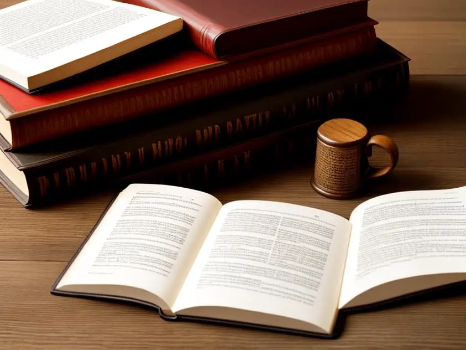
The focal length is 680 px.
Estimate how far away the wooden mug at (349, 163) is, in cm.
95.5
